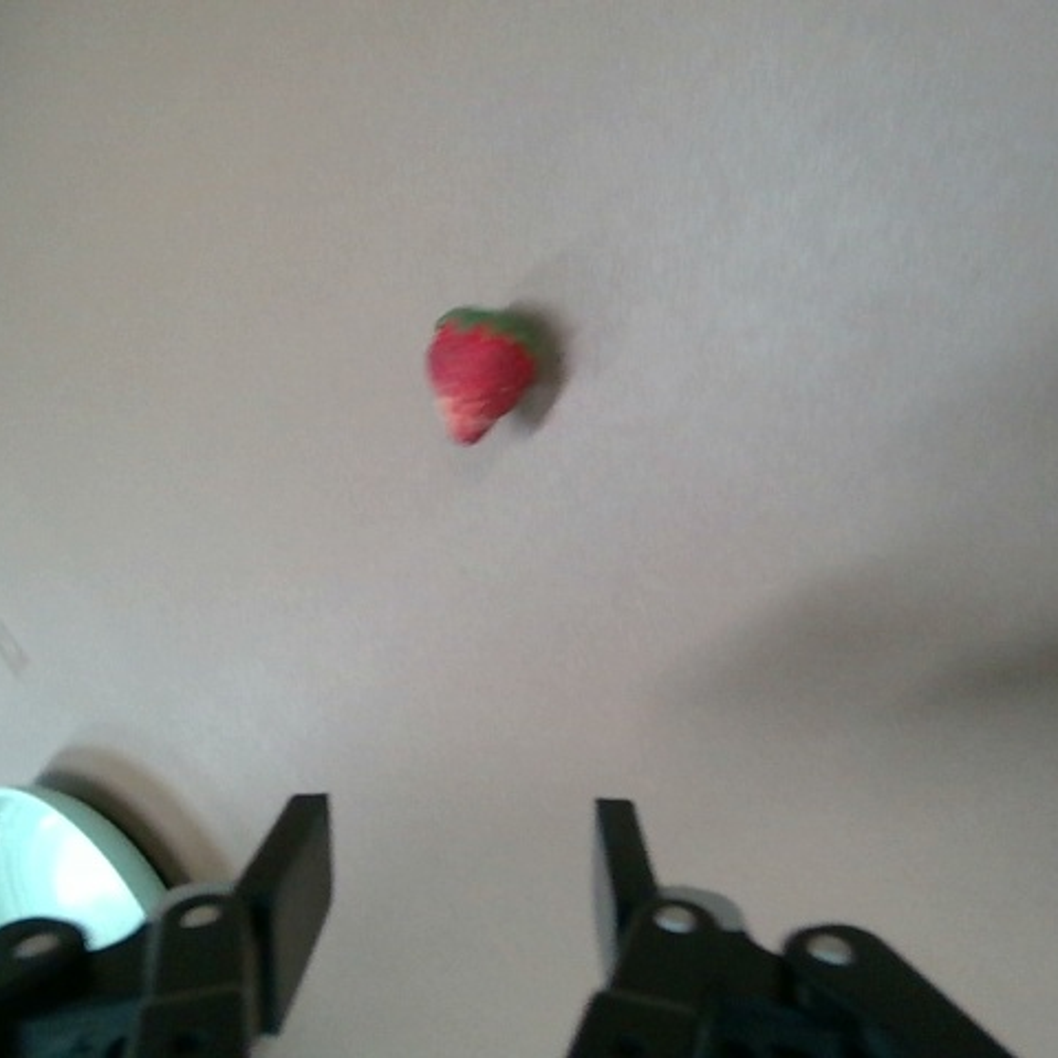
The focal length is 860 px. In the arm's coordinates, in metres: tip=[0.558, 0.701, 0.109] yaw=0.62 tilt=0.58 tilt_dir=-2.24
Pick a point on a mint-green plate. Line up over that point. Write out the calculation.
Mint-green plate: pixel (38, 854)
Going straight down, the gripper lands at: (679, 646)
Offset right in the picture ≈ -0.373 m
Offset up in the picture ≈ -0.202 m
Picture right, in the arm's axes = (cos(yaw), sin(yaw)) = (cos(0.62), sin(0.62)) = (0.814, 0.581)
Picture up, in the arm's axes = (-sin(yaw), cos(yaw)) = (-0.581, 0.814)
Move = offset right × picture right + offset up × picture up = -0.373 × (0.814, 0.581) + (-0.202) × (-0.581, 0.814) = (-0.186, -0.381) m
Target = tip + move = (0.558, 0.701) + (-0.186, -0.381) = (0.372, 0.320) m
Distance to move = √((-0.186)² + (-0.381)²) = 0.424 m
Lined up before the move (within 0.02 m)? 0.424 ≥ 0.02, so no
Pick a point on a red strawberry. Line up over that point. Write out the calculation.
Red strawberry: pixel (479, 353)
Going straight down, the gripper lands at: (679, 646)
Offset right in the picture ≈ -0.054 m
Offset up in the picture ≈ 0.086 m
Picture right, in the arm's axes = (cos(yaw), sin(yaw)) = (cos(0.62), sin(0.62)) = (0.814, 0.581)
Picture up, in the arm's axes = (-sin(yaw), cos(yaw)) = (-0.581, 0.814)
Move = offset right × picture right + offset up × picture up = -0.054 × (0.814, 0.581) + 0.086 × (-0.581, 0.814) = (-0.094, 0.039) m
Target = tip + move = (0.558, 0.701) + (-0.094, 0.039) = (0.464, 0.740) m
Distance to move = √((-0.094)² + 0.039²) = 0.102 m
Lined up before the move (within 0.02 m)? 0.102 ≥ 0.02, so no
